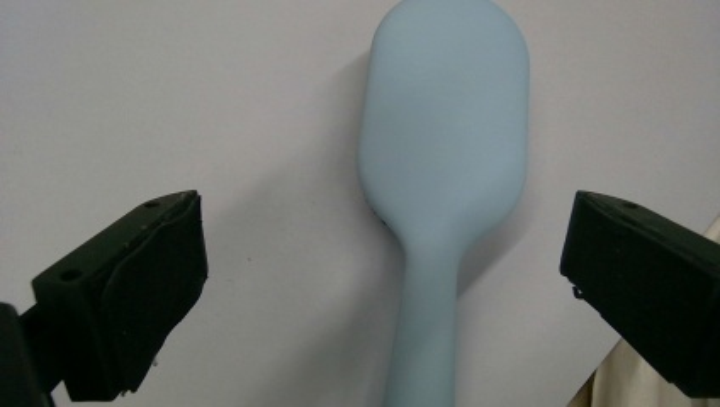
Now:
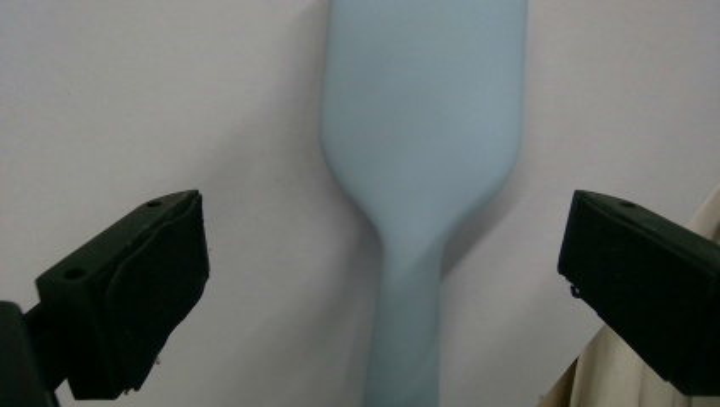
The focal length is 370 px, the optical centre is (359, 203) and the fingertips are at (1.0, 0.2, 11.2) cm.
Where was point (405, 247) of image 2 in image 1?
[426, 252]
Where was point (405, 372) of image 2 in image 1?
[424, 371]
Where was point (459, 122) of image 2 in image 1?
[474, 150]
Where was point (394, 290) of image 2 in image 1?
[415, 292]
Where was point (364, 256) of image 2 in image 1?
[389, 275]
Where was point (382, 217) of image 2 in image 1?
[408, 229]
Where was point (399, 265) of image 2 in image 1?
[420, 268]
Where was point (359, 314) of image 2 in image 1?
[381, 325]
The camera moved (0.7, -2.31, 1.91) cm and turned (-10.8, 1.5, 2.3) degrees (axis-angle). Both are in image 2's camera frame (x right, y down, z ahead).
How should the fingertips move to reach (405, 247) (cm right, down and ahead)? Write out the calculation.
Same point in image 1: (426, 252)
Lens distortion: small
Without the rotation = (426, 252) rotated by (10.8, -1.5, -2.3) degrees = (416, 179)
Parallax in y = 179 - 247 = -68 px
Pixels from centre = 179 - 203 = -24 px
Depth = (focal length * move down - pixels from centre * move ahead) / parallax = (370 * (-2.31) - (-24) * 1.91) / (-68) = (-854.7 - (-45.84)) / (-68) = -808.86 / (-68) = 11.9 cm
Right of the camera = (x - centre x) * depth / focal length = (405 - 359) * 11.9 / 370 = 1.5 cm
Down from the camera = (y - centre y) * depth / focal length = (247 - 203) * 11.9 / 370 = 1.4 cm
Offset = (right, down, depth) - fingertips = (1.5, 1.4, 11.9) - (1.0, 0.2, 11.2) = (0.5, 1.2, 0.7) cm
If I closed now, would that point be between the fingertips? maybe
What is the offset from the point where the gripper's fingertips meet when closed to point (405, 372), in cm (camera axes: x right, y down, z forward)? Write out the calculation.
Same point in image 1: (424, 371)
Lens distortion: small
Without the rotation = (424, 371) rotated by (10.8, -1.5, -2.3) degrees = (415, 290)
Parallax in y = 290 - 372 = -82 px
Pixels from centre = 290 - 203 = 87 px
Depth = (focal length * move down - pixels from centre * move ahead) / parallax = (370 * (-2.31) - 87 * 1.91) / (-82) = (-854.7 - 166.17) / (-82) = -1020.87 / (-82) = 12.4 cm
Right of the camera = (x - centre x) * depth / focal length = (405 - 359) * 12.4 / 370 = 1.5 cm
Down from the camera = (y - centre y) * depth / focal length = (372 - 203) * 12.4 / 370 = 5.7 cm
Offset = (right, down, depth) - fingertips = (1.5, 5.7, 12.4) - (1.0, 0.2, 11.2) = (0.5, 5.5, 1.2) cm
If I closed now, would that point be between the fingertips? no
